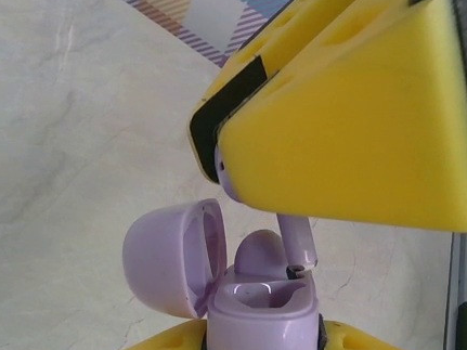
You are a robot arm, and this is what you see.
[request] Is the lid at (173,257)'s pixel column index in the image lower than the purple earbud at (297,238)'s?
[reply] yes
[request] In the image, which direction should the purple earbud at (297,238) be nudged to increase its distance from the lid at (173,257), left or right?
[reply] right
